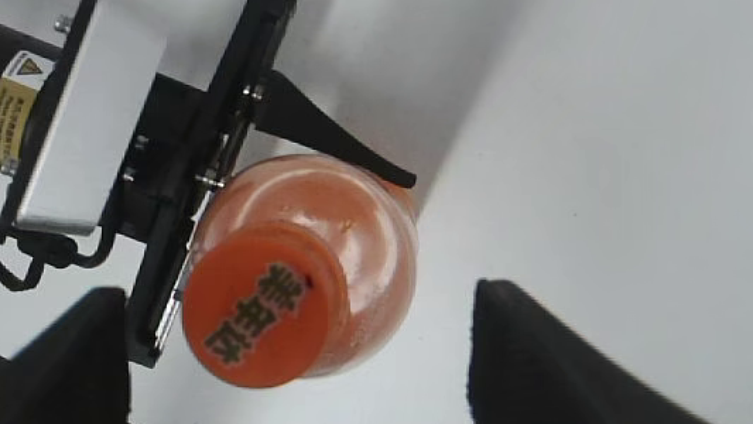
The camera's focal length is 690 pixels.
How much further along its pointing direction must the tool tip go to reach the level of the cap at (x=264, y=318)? 0.5 centimeters from the fingertips.
